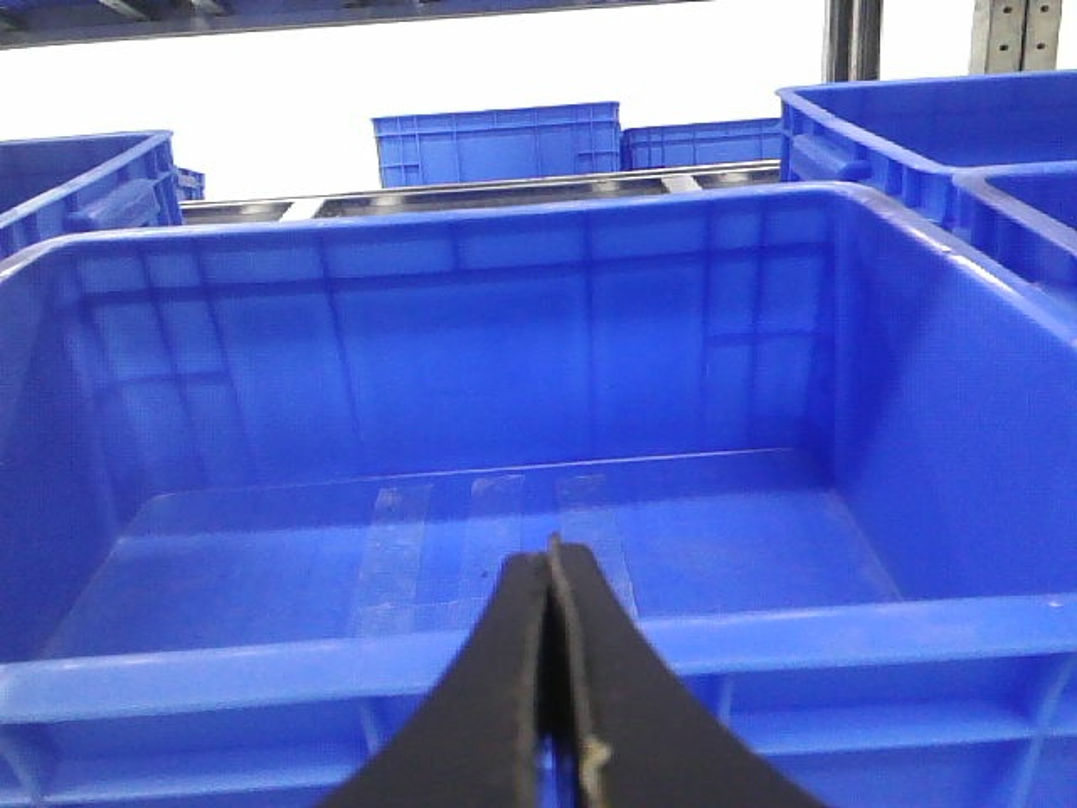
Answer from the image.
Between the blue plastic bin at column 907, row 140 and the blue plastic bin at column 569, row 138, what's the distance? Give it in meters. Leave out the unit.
0.711
